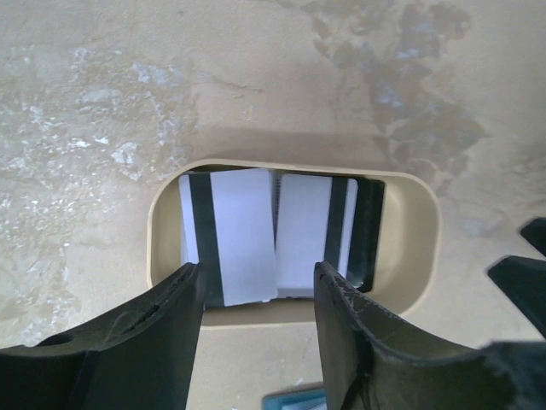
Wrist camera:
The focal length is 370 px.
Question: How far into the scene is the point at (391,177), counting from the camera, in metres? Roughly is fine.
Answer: Around 0.24 metres

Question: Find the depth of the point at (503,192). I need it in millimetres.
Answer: Around 306 millimetres

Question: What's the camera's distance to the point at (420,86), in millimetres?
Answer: Around 274 millimetres

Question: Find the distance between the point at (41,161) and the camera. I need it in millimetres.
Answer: Around 225 millimetres

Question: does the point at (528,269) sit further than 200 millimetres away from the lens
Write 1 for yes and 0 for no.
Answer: 0

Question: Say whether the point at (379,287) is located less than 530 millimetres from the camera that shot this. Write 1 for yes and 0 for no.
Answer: 1

